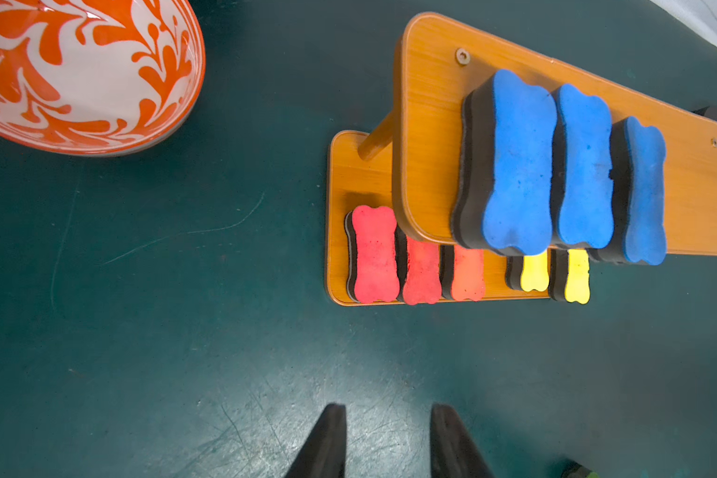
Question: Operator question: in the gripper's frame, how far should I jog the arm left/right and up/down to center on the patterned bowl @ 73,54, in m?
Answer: 0.19 m to the left, 0.10 m up

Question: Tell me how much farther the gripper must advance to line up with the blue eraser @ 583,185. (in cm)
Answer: About 8 cm

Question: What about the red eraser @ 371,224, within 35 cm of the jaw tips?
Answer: Yep

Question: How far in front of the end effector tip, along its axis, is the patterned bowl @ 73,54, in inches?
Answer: About 6 in

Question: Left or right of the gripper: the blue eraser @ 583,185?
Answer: Right

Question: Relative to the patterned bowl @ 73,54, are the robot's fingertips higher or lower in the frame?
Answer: Lower

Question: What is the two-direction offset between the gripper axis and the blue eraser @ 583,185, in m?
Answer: 0.09 m to the right, 0.05 m up

